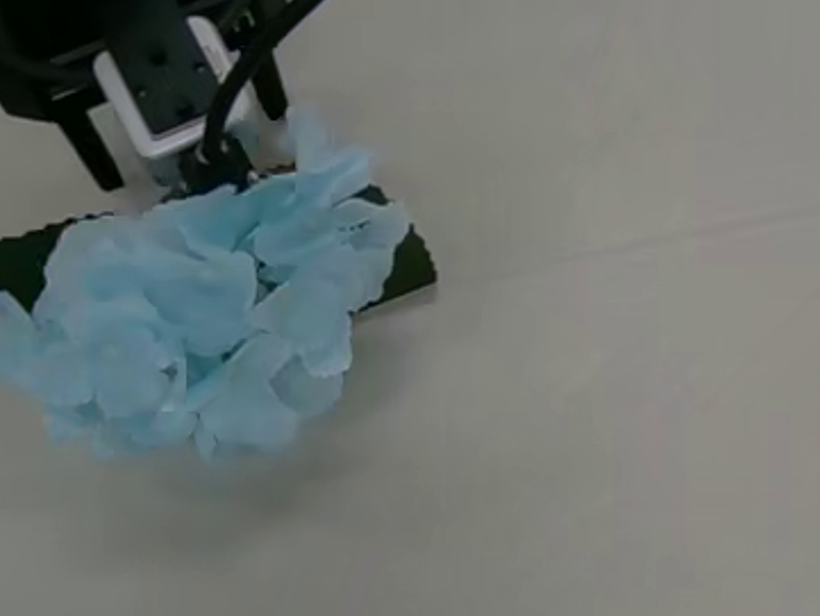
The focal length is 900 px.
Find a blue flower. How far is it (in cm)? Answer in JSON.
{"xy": [198, 312], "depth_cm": 28.5}
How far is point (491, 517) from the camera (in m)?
0.35
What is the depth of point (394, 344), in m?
0.38
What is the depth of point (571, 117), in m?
0.41
